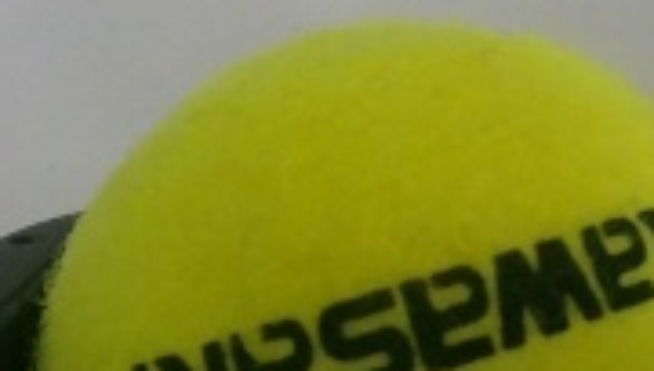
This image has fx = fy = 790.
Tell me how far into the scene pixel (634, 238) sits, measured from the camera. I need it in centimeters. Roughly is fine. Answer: 6 cm
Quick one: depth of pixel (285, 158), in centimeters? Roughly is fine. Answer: 6 cm
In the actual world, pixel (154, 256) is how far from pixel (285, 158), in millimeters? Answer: 13 mm
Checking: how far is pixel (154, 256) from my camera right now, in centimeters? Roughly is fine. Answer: 6 cm
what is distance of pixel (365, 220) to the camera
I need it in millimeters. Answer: 61 mm
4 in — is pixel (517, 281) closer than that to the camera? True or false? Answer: true
